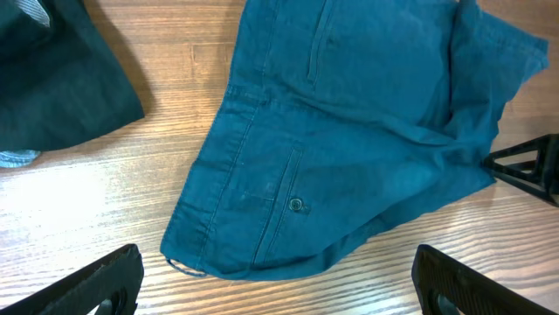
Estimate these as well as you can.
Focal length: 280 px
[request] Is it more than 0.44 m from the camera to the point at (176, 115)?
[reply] no
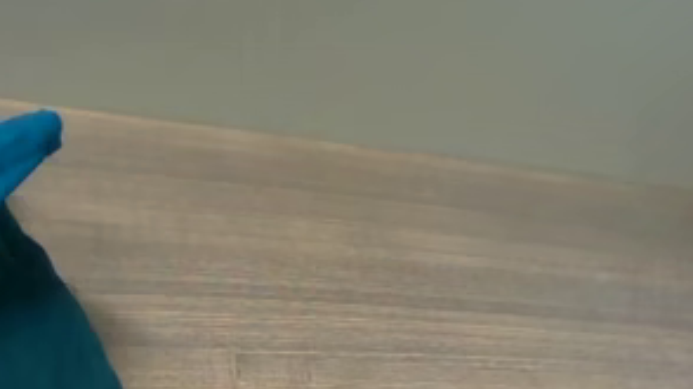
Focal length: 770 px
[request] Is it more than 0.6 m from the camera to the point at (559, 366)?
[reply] no
